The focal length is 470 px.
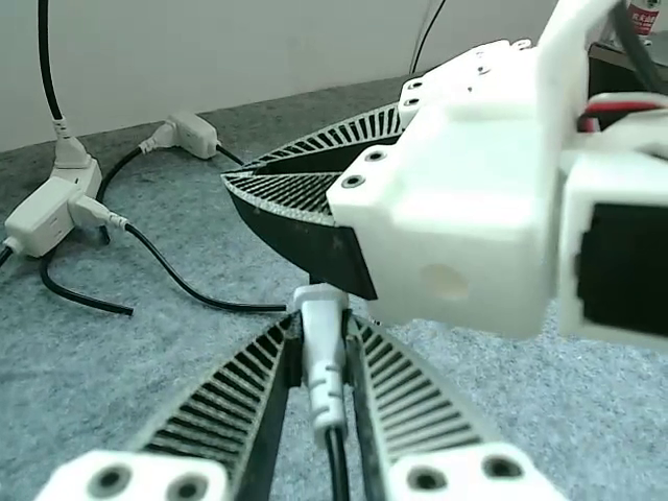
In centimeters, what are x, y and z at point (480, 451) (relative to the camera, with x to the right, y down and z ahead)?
(2.4, 3.2, 7.6)

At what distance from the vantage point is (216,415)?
88 mm

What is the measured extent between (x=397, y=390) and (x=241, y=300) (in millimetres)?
253

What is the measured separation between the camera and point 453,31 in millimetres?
654

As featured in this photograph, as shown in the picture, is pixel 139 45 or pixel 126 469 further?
pixel 139 45

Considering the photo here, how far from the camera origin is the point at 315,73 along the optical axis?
1.817ft

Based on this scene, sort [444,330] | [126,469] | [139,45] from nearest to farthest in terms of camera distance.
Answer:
[126,469] < [444,330] < [139,45]

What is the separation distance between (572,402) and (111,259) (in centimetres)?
33.3

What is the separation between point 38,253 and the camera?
0.345 m

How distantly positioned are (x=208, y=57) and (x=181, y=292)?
0.252 m

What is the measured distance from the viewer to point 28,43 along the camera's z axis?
36.3cm

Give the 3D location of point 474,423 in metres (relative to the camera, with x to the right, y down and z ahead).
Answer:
(0.025, 0.031, 0.084)

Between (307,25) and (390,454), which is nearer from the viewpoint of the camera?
(390,454)

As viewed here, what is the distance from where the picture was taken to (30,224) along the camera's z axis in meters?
0.334

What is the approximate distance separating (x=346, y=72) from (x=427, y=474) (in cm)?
56.9

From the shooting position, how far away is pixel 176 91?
0.459 m

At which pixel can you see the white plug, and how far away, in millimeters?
(321, 360), 119 millimeters

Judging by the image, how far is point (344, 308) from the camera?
0.438 feet
